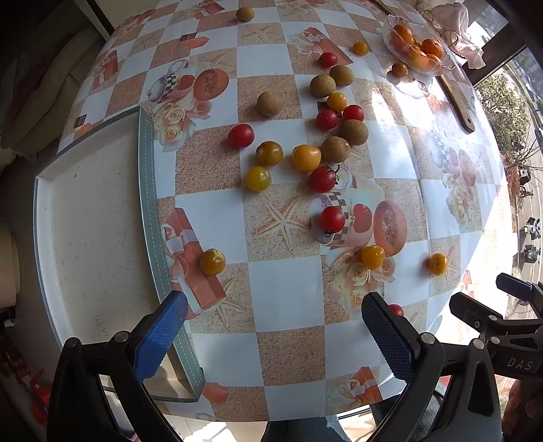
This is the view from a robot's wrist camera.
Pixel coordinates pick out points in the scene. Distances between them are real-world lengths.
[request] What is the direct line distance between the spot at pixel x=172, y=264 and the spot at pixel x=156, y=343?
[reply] about 0.117 m
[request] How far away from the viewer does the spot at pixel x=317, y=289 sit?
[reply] about 0.179 m
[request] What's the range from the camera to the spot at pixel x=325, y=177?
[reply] about 0.164 m
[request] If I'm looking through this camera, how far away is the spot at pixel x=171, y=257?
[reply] about 0.177 m
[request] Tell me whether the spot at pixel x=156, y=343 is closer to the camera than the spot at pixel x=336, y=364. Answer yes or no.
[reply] yes
